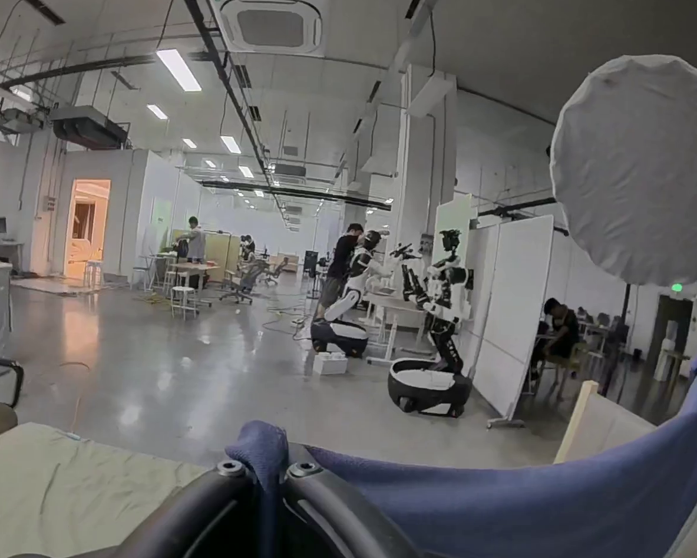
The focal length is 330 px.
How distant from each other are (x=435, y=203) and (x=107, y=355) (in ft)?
18.966

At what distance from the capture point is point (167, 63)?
3257mm

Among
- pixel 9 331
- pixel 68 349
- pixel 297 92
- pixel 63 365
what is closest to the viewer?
pixel 9 331

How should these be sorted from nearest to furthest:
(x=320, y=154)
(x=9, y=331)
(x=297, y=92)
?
(x=9, y=331)
(x=297, y=92)
(x=320, y=154)

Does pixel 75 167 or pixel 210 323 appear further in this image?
pixel 75 167

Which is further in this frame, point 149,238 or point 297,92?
point 297,92

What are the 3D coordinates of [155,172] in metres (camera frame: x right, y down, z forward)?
(-4.032, -2.404, 6.165)

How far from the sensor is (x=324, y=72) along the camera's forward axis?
639.6 centimetres

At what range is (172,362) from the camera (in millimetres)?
2817

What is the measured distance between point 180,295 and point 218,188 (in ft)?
9.675

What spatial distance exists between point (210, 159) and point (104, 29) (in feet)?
12.789

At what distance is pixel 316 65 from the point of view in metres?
6.121

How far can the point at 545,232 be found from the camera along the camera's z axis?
8.487 ft

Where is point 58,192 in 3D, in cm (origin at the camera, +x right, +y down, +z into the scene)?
(-625.4, -209.8, 532.7)

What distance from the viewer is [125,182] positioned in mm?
5792

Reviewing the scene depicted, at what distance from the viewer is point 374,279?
430.5 cm

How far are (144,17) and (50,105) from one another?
9.956 ft

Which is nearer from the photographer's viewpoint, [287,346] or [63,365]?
[63,365]

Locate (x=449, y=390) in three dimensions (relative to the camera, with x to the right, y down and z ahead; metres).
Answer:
(0.861, 0.889, 2.631)

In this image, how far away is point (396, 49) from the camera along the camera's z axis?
5402mm

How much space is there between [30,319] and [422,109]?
6167mm

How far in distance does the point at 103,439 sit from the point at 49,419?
1.427 feet

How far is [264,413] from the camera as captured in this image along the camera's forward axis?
2259 mm
